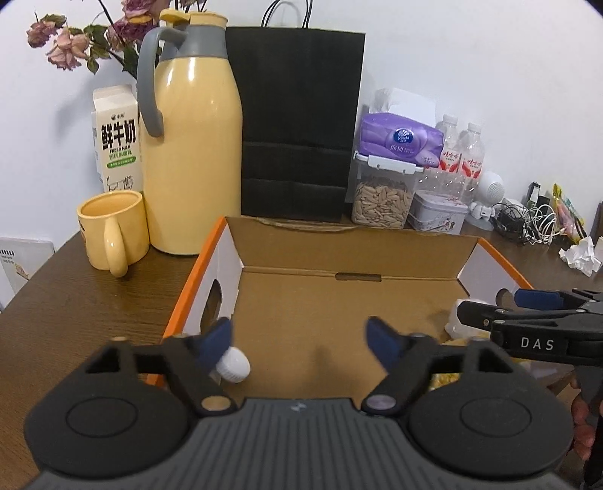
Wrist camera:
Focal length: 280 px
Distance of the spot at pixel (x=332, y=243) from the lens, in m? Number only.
0.315
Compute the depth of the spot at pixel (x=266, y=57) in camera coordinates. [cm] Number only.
35.7
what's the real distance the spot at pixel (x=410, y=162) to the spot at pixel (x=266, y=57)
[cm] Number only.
28.1
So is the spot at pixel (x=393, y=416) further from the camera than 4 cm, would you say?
Yes
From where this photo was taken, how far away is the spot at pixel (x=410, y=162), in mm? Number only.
408
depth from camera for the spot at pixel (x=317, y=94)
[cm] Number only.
38.2
